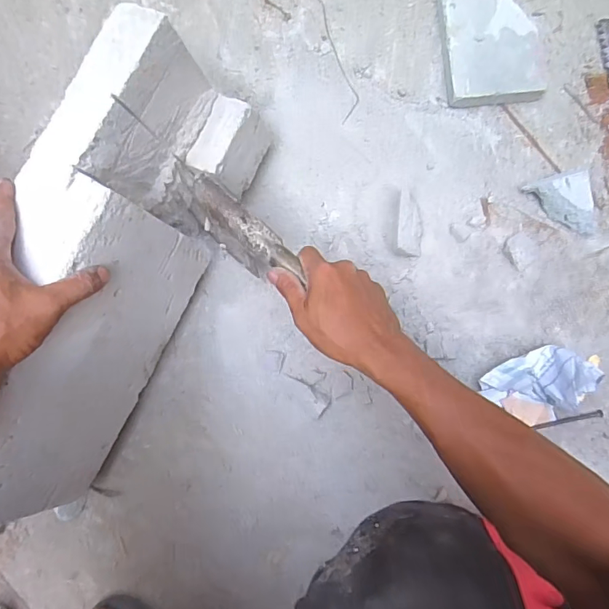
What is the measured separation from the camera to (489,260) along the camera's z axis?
58.4 cm

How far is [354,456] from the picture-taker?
572 mm

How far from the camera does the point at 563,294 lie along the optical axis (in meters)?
0.585

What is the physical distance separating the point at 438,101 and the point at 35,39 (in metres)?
0.553

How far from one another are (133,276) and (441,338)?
0.363 meters

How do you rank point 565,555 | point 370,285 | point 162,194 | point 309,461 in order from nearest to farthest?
point 565,555
point 370,285
point 162,194
point 309,461

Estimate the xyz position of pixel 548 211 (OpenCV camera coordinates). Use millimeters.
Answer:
(307, -117, 584)

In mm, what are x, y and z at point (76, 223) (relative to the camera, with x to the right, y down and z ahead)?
(-191, -68, 391)

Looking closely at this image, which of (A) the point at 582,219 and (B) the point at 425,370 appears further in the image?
(A) the point at 582,219

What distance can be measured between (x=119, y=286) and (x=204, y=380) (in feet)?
0.601

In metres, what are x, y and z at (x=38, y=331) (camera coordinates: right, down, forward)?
(-0.205, 0.021, 0.361)

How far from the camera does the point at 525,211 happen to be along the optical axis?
0.591 meters

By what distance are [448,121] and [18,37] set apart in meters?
0.594

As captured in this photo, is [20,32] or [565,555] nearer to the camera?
[565,555]

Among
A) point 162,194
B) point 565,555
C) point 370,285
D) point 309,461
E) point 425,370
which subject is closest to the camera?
point 565,555

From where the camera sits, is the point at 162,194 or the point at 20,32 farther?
the point at 20,32

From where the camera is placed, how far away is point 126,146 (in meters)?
0.445

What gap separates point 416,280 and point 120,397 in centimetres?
37.9

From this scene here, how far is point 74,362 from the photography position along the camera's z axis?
0.443m

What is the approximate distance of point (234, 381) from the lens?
1.922 ft

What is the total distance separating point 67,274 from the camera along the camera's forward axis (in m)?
0.388

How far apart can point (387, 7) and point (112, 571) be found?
0.798 meters

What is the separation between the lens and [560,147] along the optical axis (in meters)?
0.603
